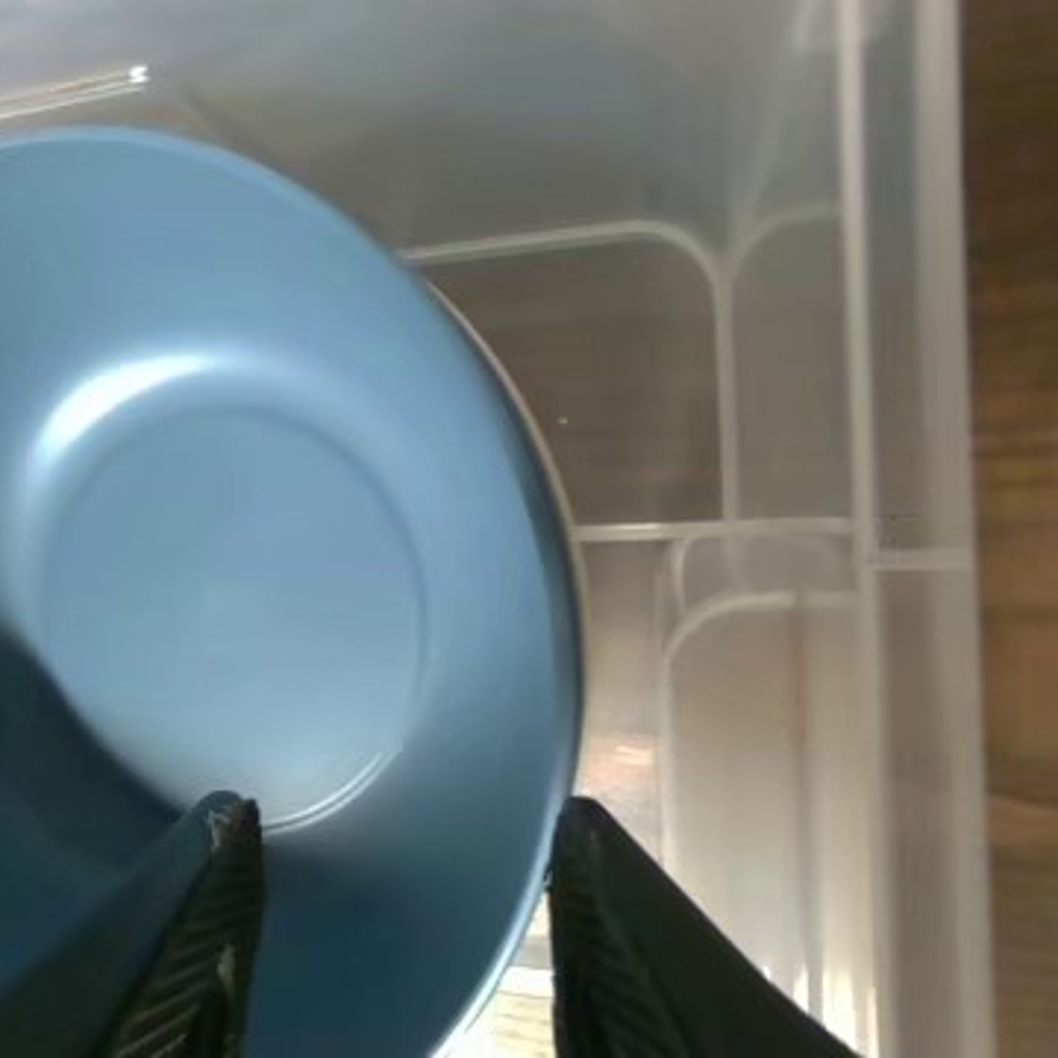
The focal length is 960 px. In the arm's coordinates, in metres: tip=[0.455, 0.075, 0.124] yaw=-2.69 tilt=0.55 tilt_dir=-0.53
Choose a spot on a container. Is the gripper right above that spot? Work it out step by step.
Container: pixel (653, 171)
Going straight down, the gripper lands at: (583, 689)
Offset right in the picture ≈ 0.016 m
Offset up in the picture ≈ 0.118 m
Picture right, in the arm's axes = (cos(yaw), sin(yaw)) = (cos(-2.69), sin(-2.69)) = (-0.900, -0.436)
Picture up, in the arm's axes = (-sin(yaw), cos(yaw)) = (0.436, -0.900)
Move = offset right × picture right + offset up × picture up = 0.016 × (-0.900, -0.436) + 0.118 × (0.436, -0.900) = (0.037, -0.113) m
Goal = tip + move = (0.455, 0.075) + (0.037, -0.113) = (0.492, -0.038) m
Length of the move = √(0.037² + (-0.113)²) = 0.119 m
Lined up (within 0.02 m)? 0.119 ≥ 0.02, so no
